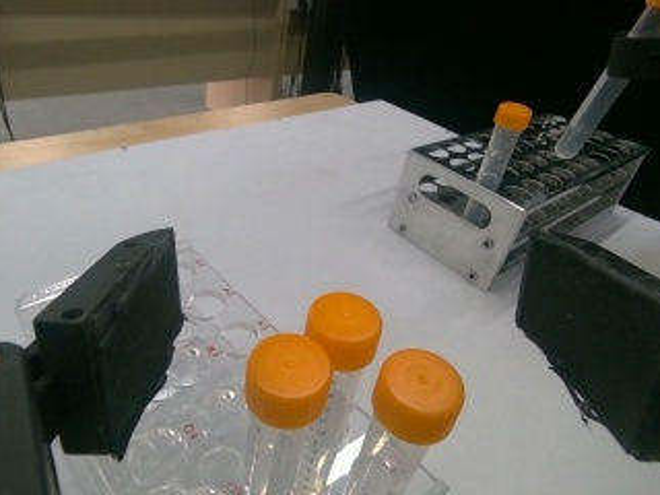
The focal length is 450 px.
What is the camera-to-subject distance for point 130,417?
74mm

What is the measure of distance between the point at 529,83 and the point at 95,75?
131.1 centimetres

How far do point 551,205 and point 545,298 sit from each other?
270 millimetres

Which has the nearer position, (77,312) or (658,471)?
(77,312)

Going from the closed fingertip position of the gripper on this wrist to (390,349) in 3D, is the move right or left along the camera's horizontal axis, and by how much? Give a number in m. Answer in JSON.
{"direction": "right", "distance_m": 0.034}

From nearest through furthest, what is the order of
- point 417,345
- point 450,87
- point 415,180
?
point 417,345
point 415,180
point 450,87

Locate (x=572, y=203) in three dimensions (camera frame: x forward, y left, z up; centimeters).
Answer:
(36.4, -19.1, 3.5)

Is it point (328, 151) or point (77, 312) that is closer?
point (77, 312)

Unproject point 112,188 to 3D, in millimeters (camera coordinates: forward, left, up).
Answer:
(374, 188, 51)

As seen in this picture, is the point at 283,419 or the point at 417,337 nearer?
the point at 283,419

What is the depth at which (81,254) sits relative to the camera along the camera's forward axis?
302 millimetres

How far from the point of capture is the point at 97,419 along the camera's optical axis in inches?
2.60

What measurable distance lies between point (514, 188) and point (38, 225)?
1.144 feet

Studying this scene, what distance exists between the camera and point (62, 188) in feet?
1.187

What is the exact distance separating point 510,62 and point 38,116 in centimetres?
193.7

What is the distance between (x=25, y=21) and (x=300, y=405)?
5.240 ft

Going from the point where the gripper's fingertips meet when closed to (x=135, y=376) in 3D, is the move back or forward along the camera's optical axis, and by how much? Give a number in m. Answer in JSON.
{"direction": "back", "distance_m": 0.037}

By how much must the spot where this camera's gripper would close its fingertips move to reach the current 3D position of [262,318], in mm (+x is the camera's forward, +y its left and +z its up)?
(77, 32, -28)

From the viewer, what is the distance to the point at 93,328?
0.207 ft

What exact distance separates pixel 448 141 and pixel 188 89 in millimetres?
2426

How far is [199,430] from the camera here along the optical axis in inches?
5.73

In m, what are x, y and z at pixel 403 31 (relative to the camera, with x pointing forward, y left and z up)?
(1.360, -0.219, 0.650)

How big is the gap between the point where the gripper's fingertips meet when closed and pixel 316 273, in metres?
0.217

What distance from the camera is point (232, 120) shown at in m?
0.583

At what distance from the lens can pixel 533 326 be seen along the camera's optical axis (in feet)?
0.313

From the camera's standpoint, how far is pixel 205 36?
62.83 inches

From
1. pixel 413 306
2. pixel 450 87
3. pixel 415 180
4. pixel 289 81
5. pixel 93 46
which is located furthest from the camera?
pixel 289 81
